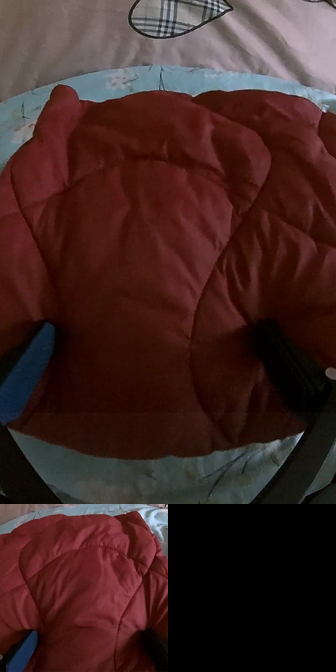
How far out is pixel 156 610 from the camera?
3.83 inches

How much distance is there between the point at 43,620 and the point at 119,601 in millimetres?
67

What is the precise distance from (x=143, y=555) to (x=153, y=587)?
4.5cm

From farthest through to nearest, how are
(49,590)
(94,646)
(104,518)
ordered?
(104,518)
(49,590)
(94,646)

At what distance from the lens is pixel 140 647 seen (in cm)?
8.9

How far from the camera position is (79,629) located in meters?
0.092

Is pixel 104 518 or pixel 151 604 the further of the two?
pixel 104 518

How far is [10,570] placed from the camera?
0.137m

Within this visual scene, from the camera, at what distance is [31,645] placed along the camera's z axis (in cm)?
8.7

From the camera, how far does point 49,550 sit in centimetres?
13.9

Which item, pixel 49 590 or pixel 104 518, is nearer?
pixel 49 590

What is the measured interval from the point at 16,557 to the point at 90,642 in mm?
149

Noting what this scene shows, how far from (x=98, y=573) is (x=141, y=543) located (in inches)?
3.13

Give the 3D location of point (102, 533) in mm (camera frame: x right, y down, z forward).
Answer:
(24, -71, 152)

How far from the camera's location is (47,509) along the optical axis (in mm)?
421

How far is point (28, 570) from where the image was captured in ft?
0.432

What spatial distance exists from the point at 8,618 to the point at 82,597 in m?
0.076

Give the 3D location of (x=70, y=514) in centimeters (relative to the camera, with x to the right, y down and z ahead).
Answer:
(-5.2, -26.1, 38.7)

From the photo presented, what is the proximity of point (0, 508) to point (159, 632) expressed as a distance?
2.234 ft

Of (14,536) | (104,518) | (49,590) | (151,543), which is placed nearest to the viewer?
(49,590)

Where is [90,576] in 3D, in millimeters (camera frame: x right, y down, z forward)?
(6, -10, 111)

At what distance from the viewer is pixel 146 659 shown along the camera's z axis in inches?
3.17
